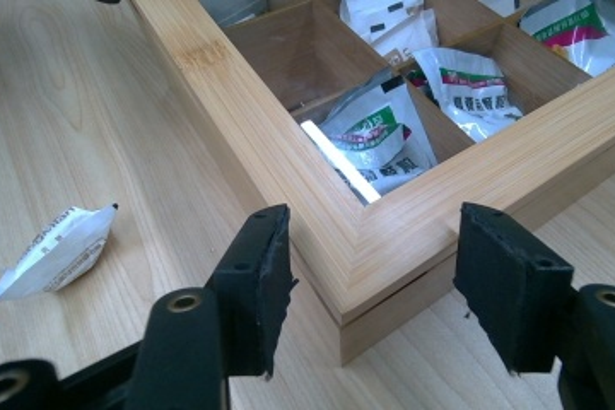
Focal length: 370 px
How wide is the white packet near (62, 251) from the gripper's point of view, in inches? Reply in plain English. -> About 1.0 inches, judging by the image.
